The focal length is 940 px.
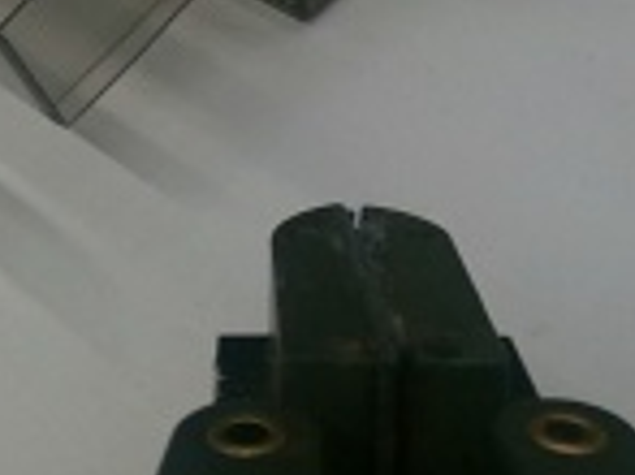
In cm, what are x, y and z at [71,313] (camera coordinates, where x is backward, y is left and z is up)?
(-21.3, 5.7, -1.7)

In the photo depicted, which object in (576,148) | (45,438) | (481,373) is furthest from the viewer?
(576,148)

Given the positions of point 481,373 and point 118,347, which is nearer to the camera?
point 481,373

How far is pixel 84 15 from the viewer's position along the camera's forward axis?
0.649ft

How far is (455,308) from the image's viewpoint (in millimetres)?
86

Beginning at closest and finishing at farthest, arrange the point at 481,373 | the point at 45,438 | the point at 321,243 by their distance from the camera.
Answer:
the point at 481,373
the point at 321,243
the point at 45,438

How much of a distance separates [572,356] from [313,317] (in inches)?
4.80

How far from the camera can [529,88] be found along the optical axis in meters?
0.232

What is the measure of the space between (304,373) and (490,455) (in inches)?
0.64

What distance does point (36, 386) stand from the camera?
0.204 meters

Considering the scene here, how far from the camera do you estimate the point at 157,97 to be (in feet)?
0.806

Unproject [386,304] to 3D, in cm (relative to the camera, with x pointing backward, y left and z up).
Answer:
(-8.7, -0.6, -0.6)

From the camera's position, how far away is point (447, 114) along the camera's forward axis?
23.1 cm

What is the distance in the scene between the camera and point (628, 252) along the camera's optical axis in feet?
0.671

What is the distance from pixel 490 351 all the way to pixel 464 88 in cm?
16.4

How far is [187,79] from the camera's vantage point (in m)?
0.248

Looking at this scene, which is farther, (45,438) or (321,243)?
(45,438)

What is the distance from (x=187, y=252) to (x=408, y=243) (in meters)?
0.125

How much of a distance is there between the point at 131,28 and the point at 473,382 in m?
0.156

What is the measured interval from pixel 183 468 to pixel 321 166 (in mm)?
162

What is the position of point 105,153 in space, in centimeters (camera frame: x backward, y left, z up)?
(-23.8, 5.4, 2.2)

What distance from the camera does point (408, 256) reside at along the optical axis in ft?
0.316
